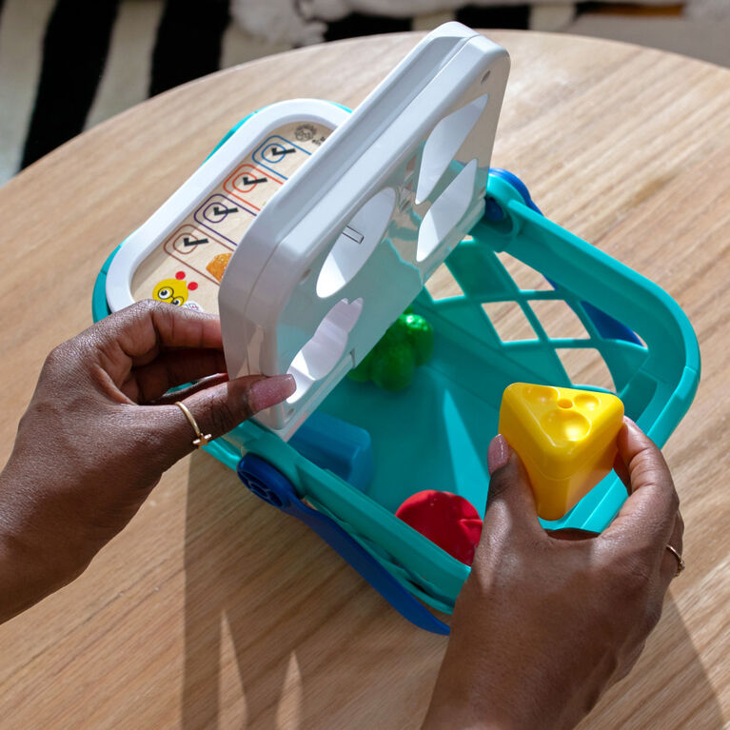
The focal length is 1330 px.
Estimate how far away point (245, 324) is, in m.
0.49
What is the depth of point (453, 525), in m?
0.60
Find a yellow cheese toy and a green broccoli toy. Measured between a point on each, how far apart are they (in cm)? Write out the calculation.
Yellow cheese toy: at (561, 440), depth ≈ 50.4 cm
Green broccoli toy: at (397, 353), depth ≈ 66.1 cm
Difference in the image plane ≈ 6.7 cm
Depth difference = 66.1 - 50.4 = 15.7 cm
Distance = sqrt(difference in the image plane^2 + depth difference^2) = sqrt(6.7^2 + 15.7^2) = 17.1 cm
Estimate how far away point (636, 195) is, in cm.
70.4
